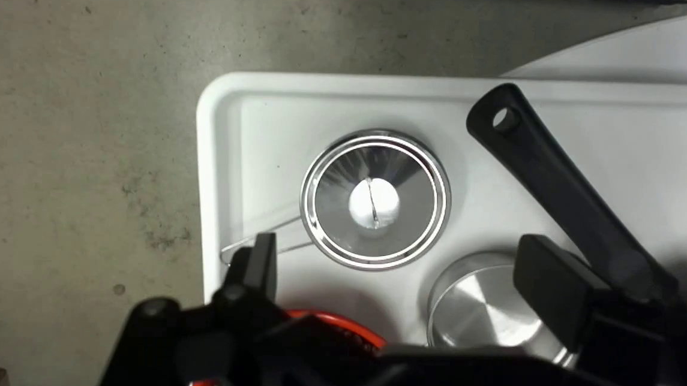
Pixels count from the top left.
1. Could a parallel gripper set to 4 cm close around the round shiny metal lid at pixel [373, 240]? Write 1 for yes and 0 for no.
0
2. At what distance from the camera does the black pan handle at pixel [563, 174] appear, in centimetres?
Approximately 22.6 cm.
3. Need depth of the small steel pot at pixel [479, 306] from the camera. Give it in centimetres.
Approximately 32.3 cm.
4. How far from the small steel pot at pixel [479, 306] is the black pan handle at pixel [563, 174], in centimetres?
Approximately 13.4 cm.
